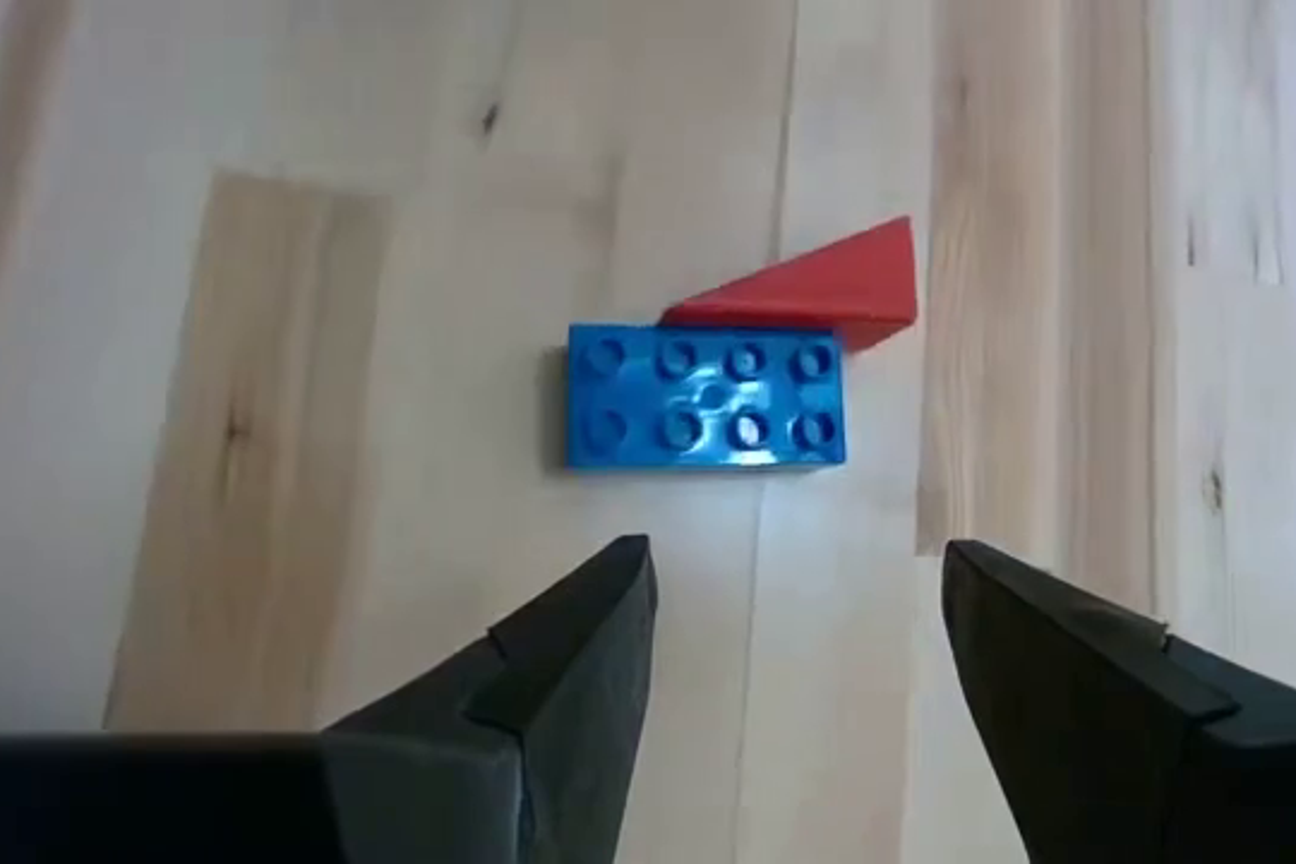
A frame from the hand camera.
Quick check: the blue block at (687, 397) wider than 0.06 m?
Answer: no
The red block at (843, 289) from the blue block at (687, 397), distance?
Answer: 0.044 m
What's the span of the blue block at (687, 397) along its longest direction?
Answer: 0.064 m
